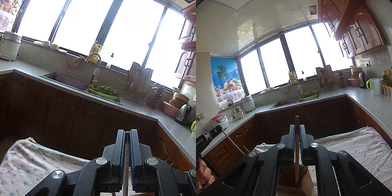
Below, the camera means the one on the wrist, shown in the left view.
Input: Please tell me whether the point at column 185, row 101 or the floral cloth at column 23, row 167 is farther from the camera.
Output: the point at column 185, row 101
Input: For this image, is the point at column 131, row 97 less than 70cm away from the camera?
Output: no
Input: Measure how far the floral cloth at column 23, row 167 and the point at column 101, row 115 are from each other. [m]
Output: 0.917m
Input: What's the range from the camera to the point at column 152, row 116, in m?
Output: 1.251m
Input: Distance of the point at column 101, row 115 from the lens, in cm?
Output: 123.0cm
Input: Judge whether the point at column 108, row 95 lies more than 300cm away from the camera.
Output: no
